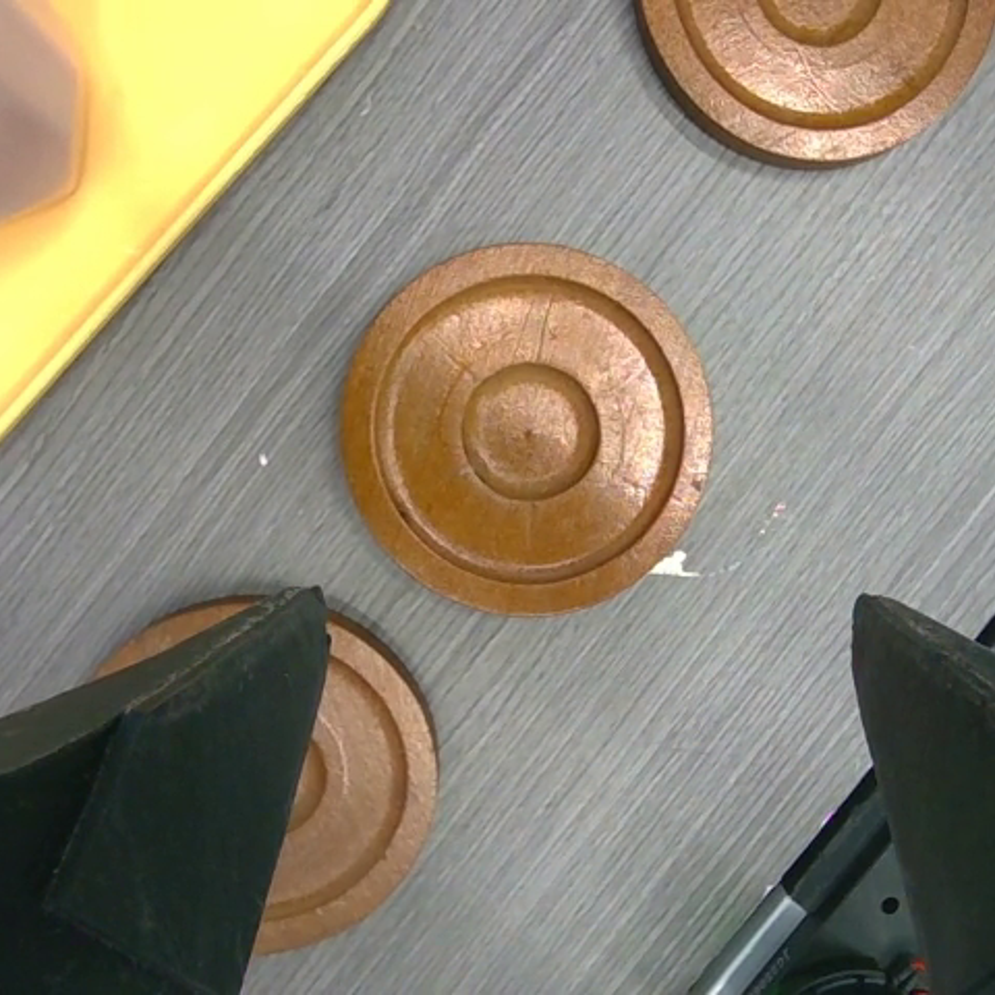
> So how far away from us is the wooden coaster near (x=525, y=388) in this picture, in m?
The wooden coaster near (x=525, y=388) sits about 0.268 m away.
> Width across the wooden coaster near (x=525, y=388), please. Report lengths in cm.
About 10.8 cm across.
